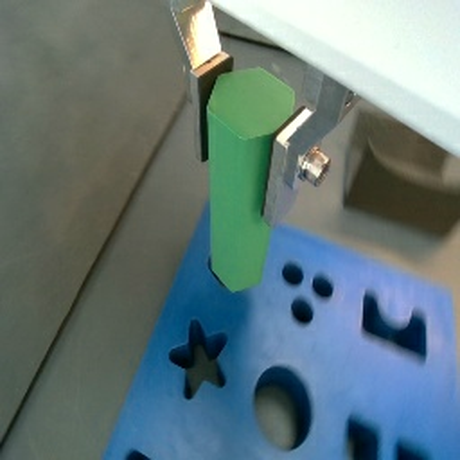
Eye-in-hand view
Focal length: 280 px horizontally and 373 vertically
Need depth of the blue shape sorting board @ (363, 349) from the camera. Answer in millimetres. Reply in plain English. 219mm or so.
